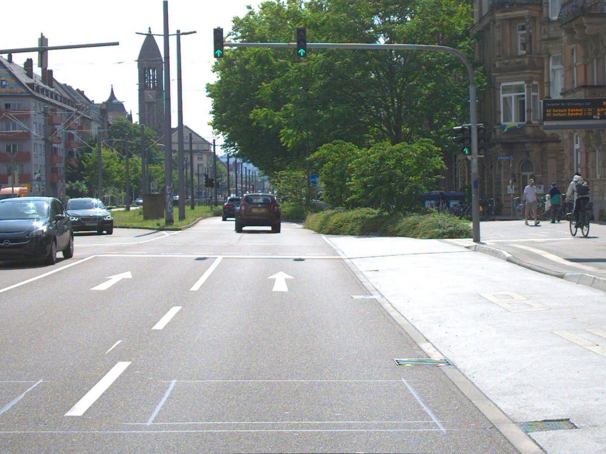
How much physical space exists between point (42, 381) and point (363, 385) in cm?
264

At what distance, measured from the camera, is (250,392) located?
1037cm

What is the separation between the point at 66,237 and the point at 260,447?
20.9 m

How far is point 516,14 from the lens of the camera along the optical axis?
7322 cm

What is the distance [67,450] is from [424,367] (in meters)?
4.72

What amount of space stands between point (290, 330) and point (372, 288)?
6776 mm

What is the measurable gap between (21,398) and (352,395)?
253 cm

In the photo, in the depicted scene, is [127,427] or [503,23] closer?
[127,427]

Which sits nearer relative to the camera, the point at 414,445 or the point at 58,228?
the point at 414,445

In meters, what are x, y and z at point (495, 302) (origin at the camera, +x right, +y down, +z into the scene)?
(2.64, 1.03, 17.84)

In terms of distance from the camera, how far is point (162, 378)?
10992 mm

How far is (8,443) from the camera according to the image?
8.01m

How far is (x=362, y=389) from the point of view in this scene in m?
10.3

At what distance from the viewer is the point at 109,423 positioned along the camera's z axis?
879 cm

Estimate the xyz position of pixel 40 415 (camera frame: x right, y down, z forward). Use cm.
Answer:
(-183, 131, 909)

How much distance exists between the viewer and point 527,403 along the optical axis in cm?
958

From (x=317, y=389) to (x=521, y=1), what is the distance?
66.2m

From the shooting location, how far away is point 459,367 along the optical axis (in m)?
11.6

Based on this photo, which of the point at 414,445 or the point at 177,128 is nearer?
the point at 414,445

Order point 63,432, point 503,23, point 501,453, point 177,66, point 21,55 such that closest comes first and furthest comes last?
point 501,453, point 63,432, point 21,55, point 177,66, point 503,23

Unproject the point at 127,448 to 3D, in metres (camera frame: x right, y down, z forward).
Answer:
(-1.07, 1.35, 7.97)

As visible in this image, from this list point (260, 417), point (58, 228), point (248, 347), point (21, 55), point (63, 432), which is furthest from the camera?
point (21, 55)

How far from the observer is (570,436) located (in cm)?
822
